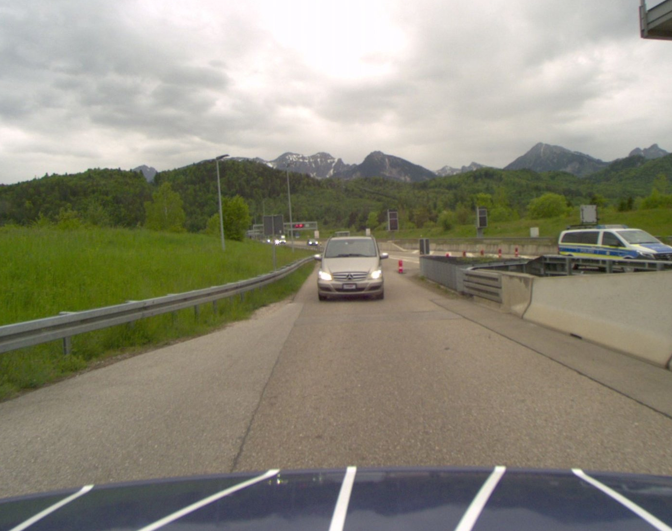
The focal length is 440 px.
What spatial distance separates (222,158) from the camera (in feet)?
86.4

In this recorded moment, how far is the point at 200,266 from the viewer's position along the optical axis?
17.0 meters

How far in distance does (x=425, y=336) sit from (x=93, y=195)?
122 ft

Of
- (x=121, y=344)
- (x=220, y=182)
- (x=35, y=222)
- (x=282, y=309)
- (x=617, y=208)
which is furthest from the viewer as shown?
(x=617, y=208)

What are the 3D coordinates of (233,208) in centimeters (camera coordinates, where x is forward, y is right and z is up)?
(5315, -1217, 696)

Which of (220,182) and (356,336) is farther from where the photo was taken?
(220,182)

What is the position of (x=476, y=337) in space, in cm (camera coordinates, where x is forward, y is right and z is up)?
(765, 247, -126)

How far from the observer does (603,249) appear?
17.8 meters

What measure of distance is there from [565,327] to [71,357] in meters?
7.53

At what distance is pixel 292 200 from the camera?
5030 centimetres

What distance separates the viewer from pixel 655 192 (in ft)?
203

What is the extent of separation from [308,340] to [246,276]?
951 cm

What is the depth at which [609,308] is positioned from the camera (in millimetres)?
6099

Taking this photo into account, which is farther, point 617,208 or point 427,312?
point 617,208

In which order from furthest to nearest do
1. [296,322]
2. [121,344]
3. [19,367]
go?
1. [296,322]
2. [121,344]
3. [19,367]

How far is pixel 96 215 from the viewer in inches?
1468

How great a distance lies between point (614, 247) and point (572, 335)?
12.8 meters

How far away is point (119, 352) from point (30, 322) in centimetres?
193

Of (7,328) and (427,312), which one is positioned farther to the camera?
(427,312)

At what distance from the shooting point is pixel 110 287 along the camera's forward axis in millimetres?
11113

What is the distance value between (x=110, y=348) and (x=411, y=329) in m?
5.24

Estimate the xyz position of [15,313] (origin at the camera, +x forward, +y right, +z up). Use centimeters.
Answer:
(809, -567, -84)

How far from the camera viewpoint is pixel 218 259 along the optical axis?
19.3m
